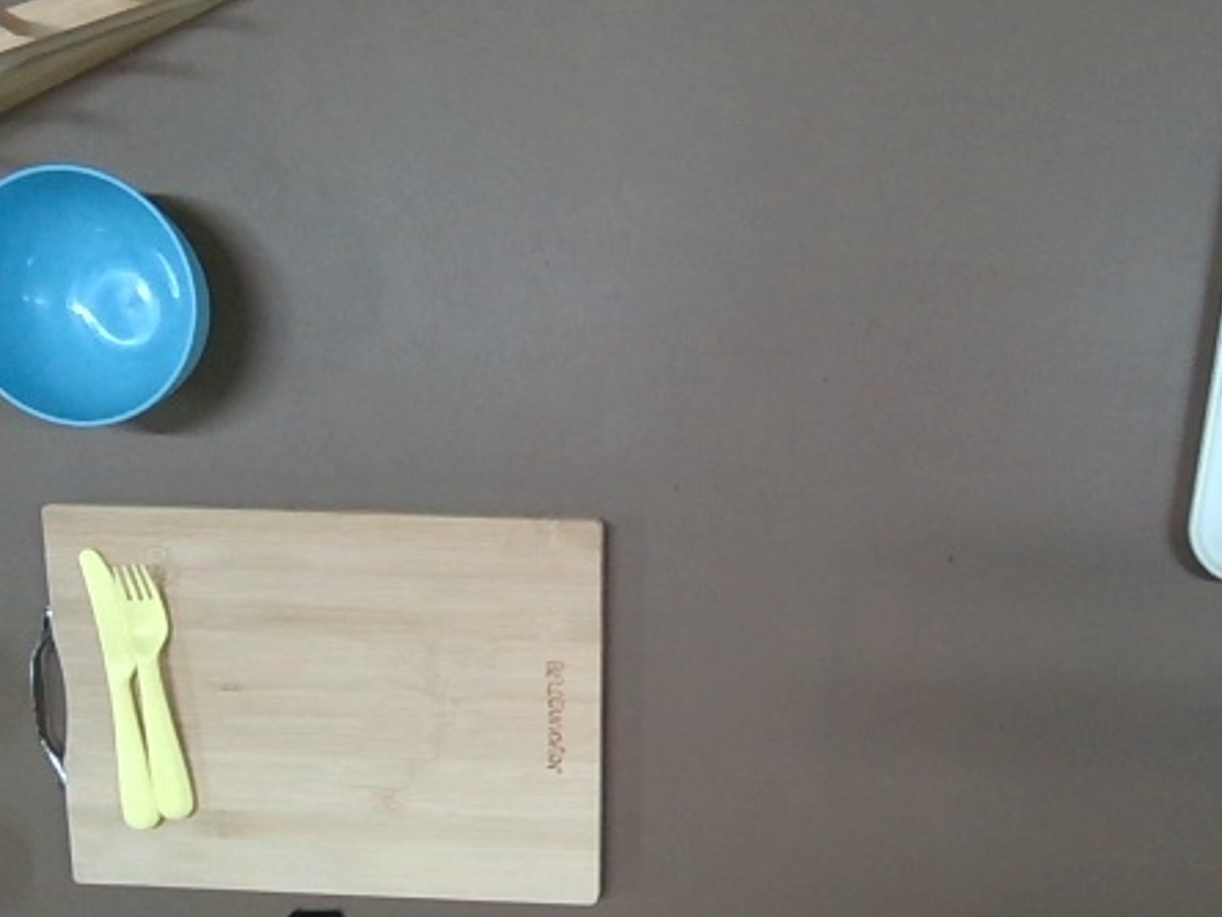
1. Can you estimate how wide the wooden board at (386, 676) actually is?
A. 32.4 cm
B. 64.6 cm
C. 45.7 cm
A
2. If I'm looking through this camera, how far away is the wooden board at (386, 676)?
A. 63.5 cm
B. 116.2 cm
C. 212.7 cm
A
